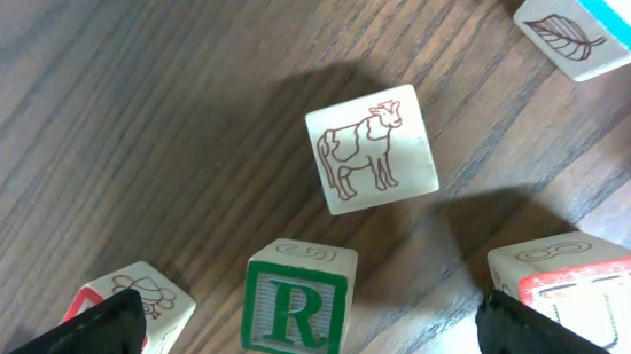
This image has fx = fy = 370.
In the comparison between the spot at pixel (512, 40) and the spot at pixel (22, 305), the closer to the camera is the spot at pixel (512, 40).
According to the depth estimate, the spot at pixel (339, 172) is 10.1 cm from the camera.
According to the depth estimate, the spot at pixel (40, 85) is 15.5 cm from the camera.
